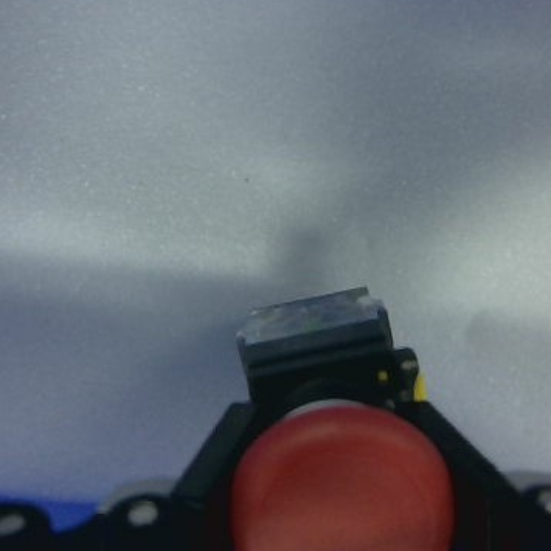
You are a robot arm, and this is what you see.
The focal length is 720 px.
Give me the depth of the red button. I need it in inches. Just the number.

4.6

